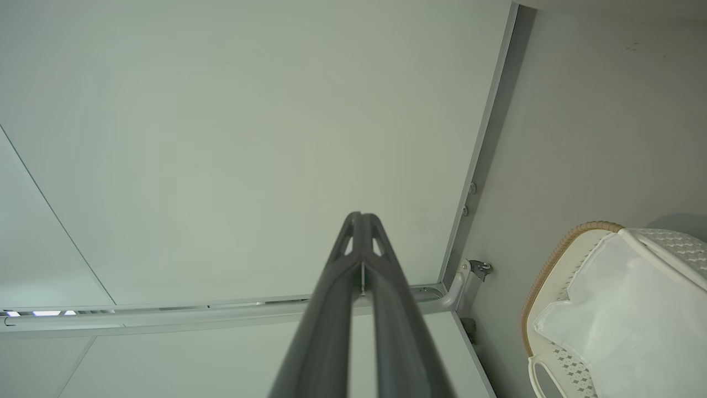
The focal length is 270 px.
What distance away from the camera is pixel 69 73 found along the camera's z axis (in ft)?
1.752

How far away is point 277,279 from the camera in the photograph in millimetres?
927

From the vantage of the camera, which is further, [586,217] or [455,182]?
[455,182]

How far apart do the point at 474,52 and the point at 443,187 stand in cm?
36.5

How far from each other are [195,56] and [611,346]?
92.0cm

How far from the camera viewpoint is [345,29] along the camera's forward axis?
58.3 centimetres

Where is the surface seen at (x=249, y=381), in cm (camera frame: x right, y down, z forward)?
(-27.8, 49.2, 72.0)

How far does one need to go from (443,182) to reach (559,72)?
37.1 centimetres

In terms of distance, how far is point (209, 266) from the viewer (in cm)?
85.7

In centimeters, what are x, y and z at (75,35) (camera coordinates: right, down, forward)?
(-54.7, -32.3, 50.1)

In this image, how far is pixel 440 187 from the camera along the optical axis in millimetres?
819

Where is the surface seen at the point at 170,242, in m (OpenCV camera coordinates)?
(-0.535, 0.131, 0.790)

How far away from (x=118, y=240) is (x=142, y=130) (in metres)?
0.365

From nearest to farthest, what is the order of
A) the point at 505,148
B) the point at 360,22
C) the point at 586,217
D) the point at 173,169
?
the point at 586,217 → the point at 360,22 → the point at 173,169 → the point at 505,148

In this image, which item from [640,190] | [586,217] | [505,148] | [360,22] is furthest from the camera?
[505,148]

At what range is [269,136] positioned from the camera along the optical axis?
0.668 meters

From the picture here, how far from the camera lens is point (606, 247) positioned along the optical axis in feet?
1.260

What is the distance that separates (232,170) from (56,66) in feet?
1.318

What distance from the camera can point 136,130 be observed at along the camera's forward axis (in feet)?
2.014

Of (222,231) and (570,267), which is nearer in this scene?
(570,267)

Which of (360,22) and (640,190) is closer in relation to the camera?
(640,190)

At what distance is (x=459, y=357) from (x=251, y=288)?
27.42 inches

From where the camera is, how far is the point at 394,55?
0.617 metres
